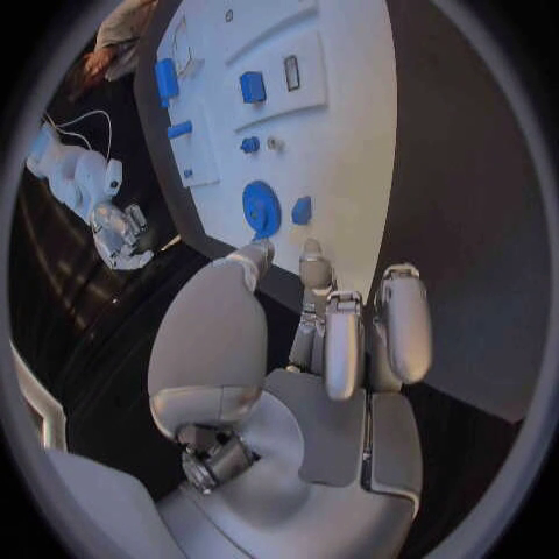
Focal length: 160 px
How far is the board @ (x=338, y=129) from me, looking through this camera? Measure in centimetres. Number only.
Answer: 10.2
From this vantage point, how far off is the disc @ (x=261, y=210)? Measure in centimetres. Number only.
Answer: 18.5
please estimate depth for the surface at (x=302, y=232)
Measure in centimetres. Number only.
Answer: 18.6
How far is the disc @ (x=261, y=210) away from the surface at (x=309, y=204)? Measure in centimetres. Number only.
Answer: 6.2
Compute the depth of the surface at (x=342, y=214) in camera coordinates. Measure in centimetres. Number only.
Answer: 14.3
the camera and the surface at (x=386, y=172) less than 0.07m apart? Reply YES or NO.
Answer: NO
